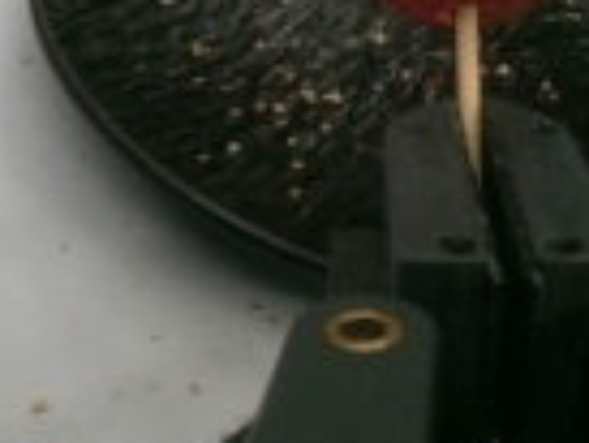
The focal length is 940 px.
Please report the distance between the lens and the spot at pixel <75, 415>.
About 0.171 m from the camera.

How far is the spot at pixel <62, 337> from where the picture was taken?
Close to 0.181 m.

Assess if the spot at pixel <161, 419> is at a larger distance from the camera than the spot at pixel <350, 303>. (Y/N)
Y

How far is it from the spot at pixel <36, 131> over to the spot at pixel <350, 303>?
Best guess: 0.153 m.

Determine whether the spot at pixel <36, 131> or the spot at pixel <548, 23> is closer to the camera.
That's the spot at pixel <36, 131>.

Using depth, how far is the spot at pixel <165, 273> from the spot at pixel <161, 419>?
It's about 0.033 m.

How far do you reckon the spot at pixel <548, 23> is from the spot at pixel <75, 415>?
Around 0.171 m.

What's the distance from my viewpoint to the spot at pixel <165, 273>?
Approximately 0.194 m.

